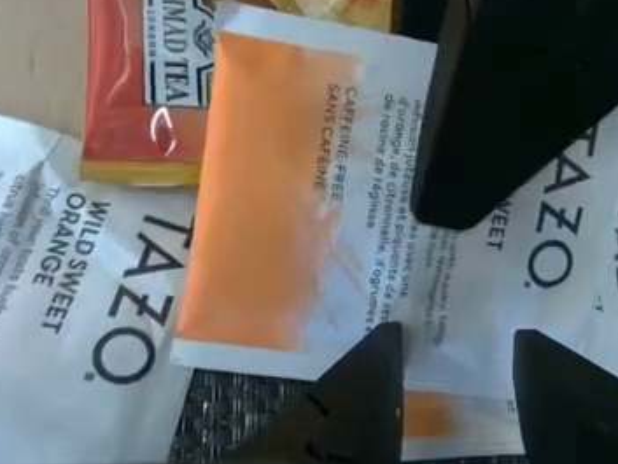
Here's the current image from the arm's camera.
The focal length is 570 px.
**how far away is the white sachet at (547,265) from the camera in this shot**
approximately 10.7 cm

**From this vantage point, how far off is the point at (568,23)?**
approximately 6.3 cm

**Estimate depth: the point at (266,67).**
approximately 9.9 cm

